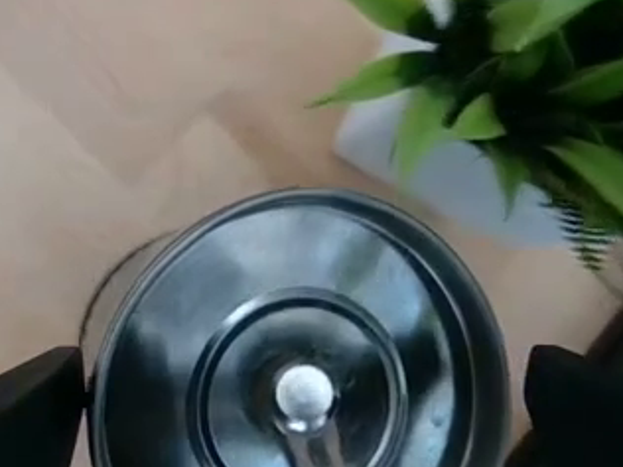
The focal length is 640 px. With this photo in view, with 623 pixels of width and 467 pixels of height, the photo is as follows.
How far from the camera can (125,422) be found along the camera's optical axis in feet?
0.34

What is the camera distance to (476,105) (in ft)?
0.35

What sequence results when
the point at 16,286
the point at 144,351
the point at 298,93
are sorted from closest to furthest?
the point at 144,351
the point at 16,286
the point at 298,93

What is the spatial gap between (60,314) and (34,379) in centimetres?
9.5

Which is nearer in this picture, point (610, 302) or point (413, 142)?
point (413, 142)

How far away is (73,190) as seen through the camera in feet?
0.59

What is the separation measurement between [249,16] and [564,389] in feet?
0.49

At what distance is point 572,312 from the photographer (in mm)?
242

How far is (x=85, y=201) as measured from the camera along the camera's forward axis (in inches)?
7.09

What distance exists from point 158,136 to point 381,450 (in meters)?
0.12

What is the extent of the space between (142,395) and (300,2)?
0.15 metres

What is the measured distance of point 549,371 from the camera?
0.10 metres

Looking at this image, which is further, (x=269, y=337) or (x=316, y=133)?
(x=316, y=133)

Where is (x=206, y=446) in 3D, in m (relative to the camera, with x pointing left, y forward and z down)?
(0.018, 0.107, 0.037)

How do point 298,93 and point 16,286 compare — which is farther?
point 298,93

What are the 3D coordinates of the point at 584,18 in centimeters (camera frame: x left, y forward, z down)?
(-4.2, 10.6, -3.3)

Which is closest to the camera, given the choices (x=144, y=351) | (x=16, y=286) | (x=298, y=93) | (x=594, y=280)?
(x=144, y=351)

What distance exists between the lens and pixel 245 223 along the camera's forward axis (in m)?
0.11

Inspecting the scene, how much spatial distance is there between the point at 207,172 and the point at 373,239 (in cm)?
9.3

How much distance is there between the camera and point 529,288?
236 mm

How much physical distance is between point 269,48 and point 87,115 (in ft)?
0.20

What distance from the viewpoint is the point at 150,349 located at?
105 mm

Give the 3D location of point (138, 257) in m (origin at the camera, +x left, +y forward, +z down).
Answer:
(0.051, 0.184, 0.007)
